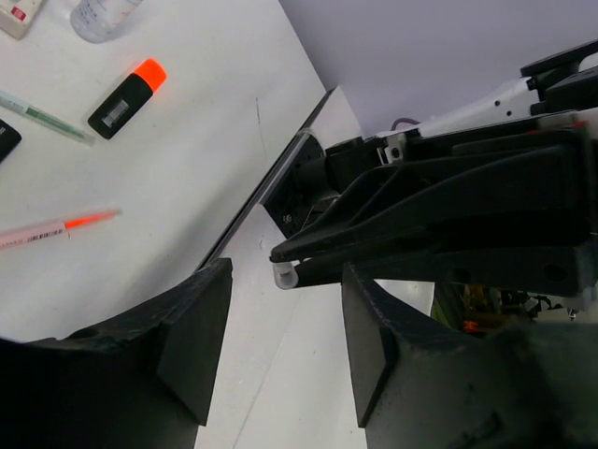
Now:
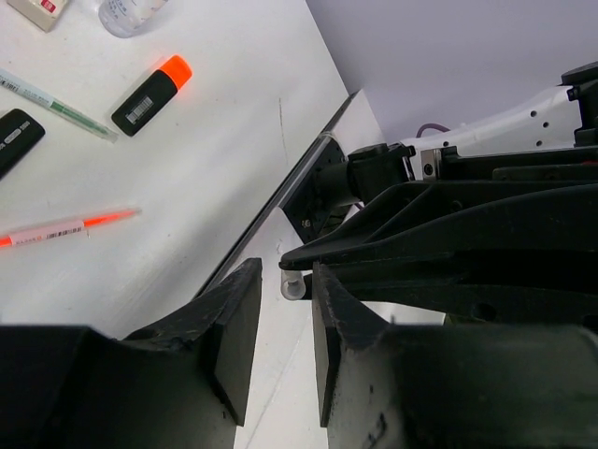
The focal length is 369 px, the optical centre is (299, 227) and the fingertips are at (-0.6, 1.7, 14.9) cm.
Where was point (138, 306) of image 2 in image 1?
[124, 302]
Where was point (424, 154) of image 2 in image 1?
[391, 139]
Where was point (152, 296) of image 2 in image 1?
[138, 292]
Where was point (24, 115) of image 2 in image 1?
[1, 122]
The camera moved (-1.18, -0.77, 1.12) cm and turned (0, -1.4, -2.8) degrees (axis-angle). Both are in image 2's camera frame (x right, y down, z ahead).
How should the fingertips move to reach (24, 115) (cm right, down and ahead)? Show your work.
Same point in image 1: (1, 122)
Lens distortion: small
Corrected for the turn = (1, 122) rotated by (0, 1.4, 2.8) degrees = (21, 110)
Disparity in y = 110 − 115 = -5 px, too small to triangulate
Depth by eye ≈ 25.8 cm
Right of the camera ≈ -19.5 cm
Down from the camera ≈ -8.0 cm
Offset = (right, down, depth) − fingertips = (-19.5, -8.0, 25.8) − (-0.6, 1.7, 14.9) = (-18.9, -9.7, 10.9) cm
Would the fingertips close on that exact spot? no
